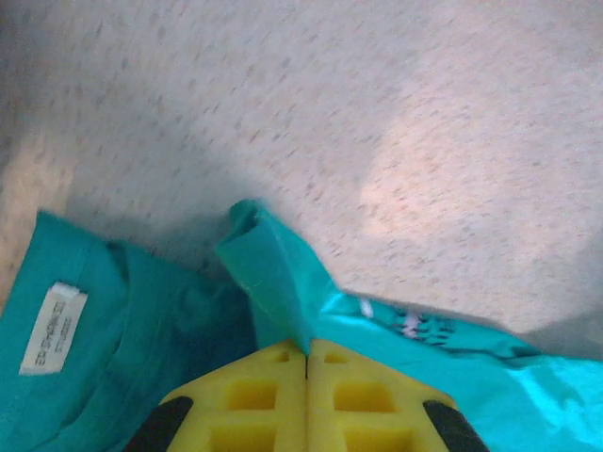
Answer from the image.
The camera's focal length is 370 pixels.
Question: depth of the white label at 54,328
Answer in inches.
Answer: 6.5

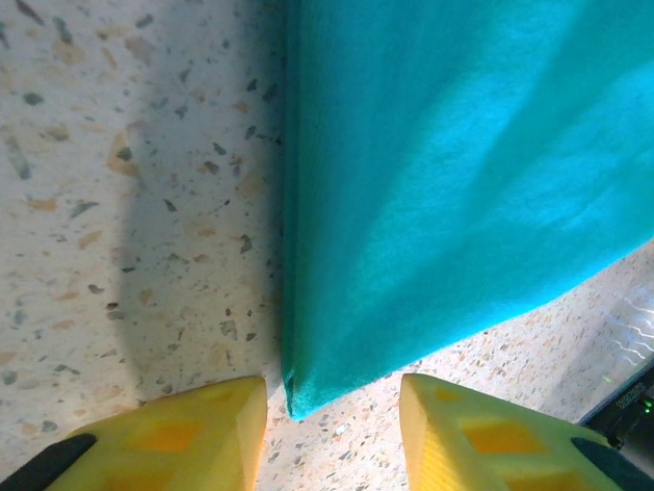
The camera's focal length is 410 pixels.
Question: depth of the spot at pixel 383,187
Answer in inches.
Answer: 3.1

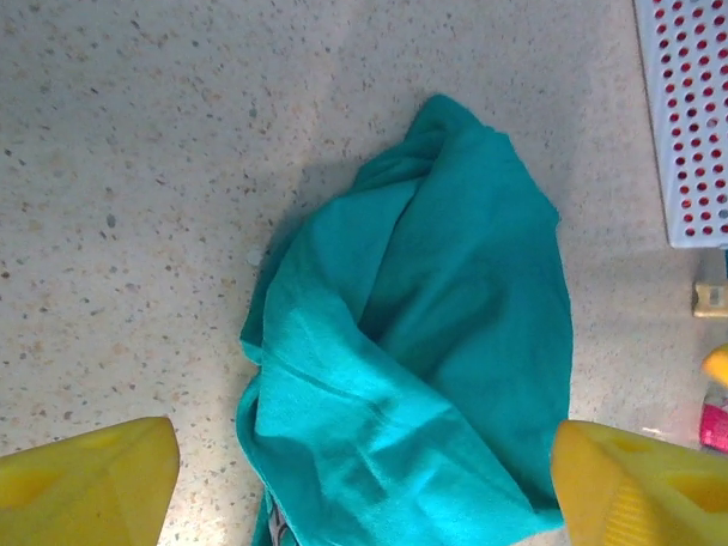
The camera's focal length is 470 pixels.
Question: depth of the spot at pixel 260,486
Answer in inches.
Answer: 8.7

